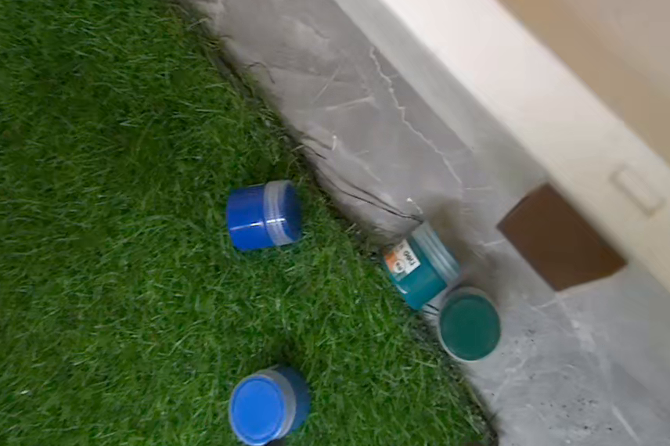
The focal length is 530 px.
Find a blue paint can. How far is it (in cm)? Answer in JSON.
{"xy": [272, 397], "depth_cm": 27.7}
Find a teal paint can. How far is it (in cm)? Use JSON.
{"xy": [419, 260], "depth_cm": 28.3}
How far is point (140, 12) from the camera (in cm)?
34.3
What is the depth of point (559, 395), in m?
0.294
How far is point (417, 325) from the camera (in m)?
0.304
